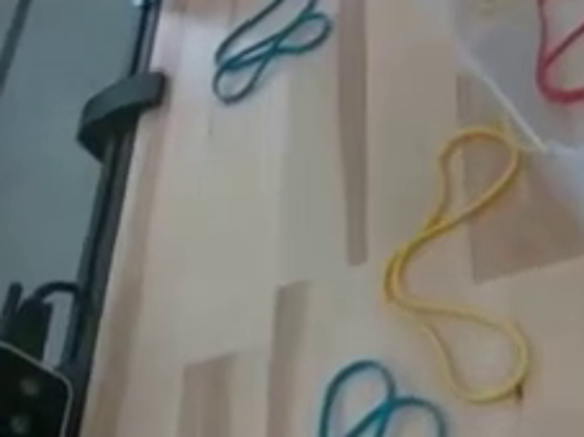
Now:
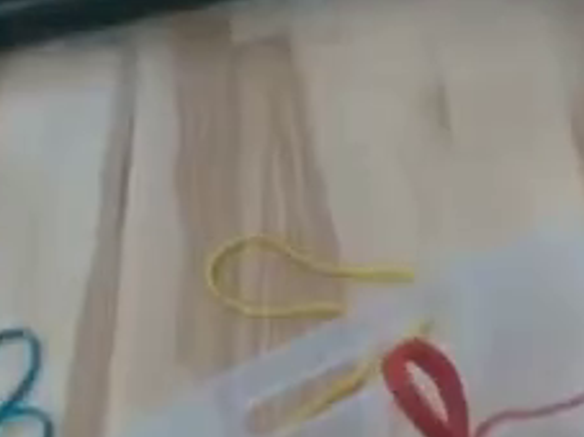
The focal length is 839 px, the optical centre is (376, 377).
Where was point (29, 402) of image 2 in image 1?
[312, 13]
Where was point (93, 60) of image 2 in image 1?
out of view
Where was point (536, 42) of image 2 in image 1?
out of view
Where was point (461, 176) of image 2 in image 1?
out of view
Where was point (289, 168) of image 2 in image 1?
out of view
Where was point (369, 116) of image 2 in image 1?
out of view
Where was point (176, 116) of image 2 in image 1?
out of view
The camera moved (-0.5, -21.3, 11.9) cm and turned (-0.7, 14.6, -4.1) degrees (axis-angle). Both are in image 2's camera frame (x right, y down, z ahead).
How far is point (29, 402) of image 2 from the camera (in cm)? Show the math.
Same point in image 1: (312, 13)
Lens distortion: small
With the camera's turn undone = (312, 13) rotated by (0.7, -14.6, 4.1) degrees = (116, -30)
Disparity in y = -30 - 402 = -432 px
Pixels from centre = -30 - 377 = -407 px
Depth = (focal length · move down - pixels from centre · move ahead) / disparity = (839 · (-21.3) - (-407) · 11.9) / (-432) = (-17870.7 - (-4843.3)) / (-432) = -13027.4 / (-432) = 30.2 cm
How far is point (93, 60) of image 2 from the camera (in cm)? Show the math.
Same point in image 1: out of view, so can't triangulate
Depth ≈ 38.7 cm
